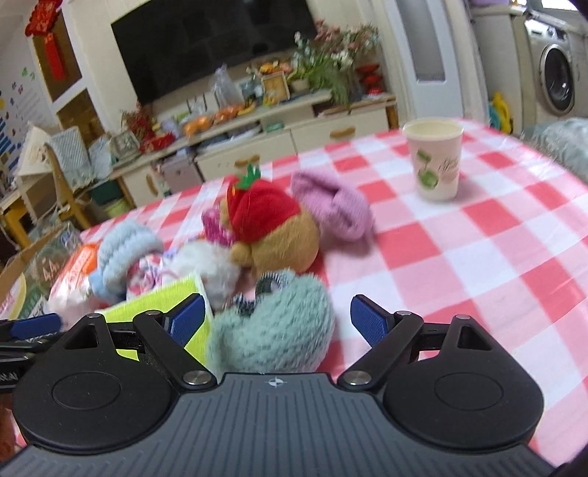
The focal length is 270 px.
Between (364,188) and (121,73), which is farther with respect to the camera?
(121,73)

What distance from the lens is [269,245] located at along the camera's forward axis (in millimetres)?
213

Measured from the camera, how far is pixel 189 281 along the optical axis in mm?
208

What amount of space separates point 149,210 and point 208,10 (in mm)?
1278

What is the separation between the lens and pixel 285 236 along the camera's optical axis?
211mm

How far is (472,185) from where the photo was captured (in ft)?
0.859

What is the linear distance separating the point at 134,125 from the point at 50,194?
0.710 meters

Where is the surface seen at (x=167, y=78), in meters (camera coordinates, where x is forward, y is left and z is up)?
(1.291, 0.643, 0.873)

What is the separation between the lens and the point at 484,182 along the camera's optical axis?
25.7 centimetres

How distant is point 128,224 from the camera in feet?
0.774

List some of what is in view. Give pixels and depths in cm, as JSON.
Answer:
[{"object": "pink knitted roll", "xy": [334, 209], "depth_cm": 22.2}]

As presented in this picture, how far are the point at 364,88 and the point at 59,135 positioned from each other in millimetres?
1820

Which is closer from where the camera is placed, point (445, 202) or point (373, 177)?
point (445, 202)

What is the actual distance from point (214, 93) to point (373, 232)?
146.8 centimetres

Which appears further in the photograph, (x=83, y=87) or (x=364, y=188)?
(x=83, y=87)

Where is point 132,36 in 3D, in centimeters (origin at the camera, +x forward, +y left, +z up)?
(111.1, 86.3, 114.2)

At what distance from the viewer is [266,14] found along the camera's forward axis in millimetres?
1112

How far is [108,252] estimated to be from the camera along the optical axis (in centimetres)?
22.0
